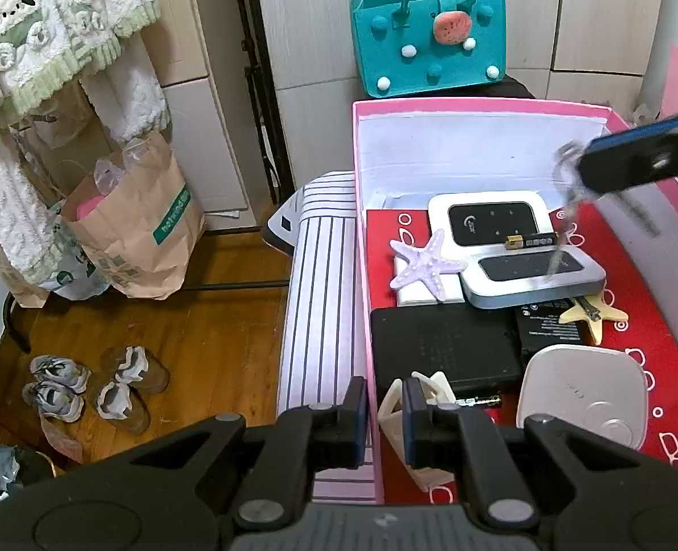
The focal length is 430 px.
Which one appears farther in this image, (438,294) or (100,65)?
(100,65)

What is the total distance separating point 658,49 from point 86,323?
1968 mm

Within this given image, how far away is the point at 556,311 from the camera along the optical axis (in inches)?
10.09

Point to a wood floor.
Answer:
(179, 336)

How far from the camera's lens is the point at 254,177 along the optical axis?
1324 millimetres

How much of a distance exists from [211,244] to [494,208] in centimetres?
117.8

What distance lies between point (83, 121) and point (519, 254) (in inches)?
47.26

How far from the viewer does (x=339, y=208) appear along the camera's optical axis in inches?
15.02

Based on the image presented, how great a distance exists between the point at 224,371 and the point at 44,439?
0.525 metres

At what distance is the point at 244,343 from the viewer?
1.106 meters

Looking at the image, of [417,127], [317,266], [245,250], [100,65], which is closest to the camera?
[417,127]

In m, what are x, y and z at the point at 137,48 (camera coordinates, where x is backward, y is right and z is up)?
(-0.857, -0.511, 0.557)

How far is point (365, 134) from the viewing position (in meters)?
0.306

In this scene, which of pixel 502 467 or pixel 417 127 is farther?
pixel 417 127

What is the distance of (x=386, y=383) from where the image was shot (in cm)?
23.6

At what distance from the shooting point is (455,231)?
0.307 m

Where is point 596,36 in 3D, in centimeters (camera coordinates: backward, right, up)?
(-85.6, 67.1, 65.7)

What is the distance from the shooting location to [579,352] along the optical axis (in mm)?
214
